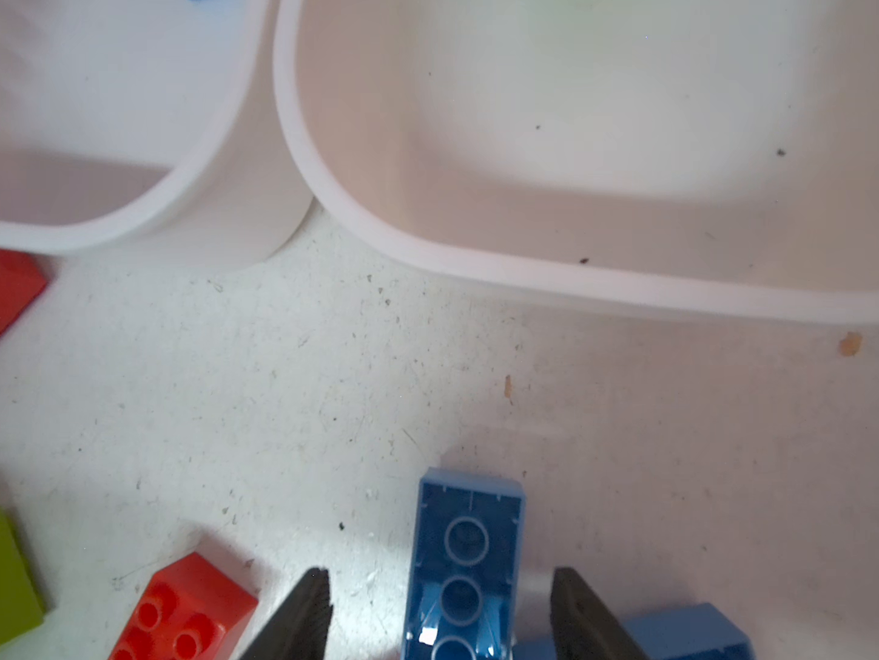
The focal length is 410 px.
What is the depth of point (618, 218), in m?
0.142
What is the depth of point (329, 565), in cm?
14.8
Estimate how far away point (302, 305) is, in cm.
15.7
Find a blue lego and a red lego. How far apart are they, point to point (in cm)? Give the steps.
Blue lego: at (463, 576), depth ≈ 12.2 cm
Red lego: at (192, 614), depth ≈ 13.4 cm
Difference in the image plane ≈ 8.9 cm
Depth difference = 13.4 - 12.2 = 1.2 cm
Straight-line distance = √(difference in the image plane² + depth difference²) = √(8.9² + 1.2²) = 9.0 cm
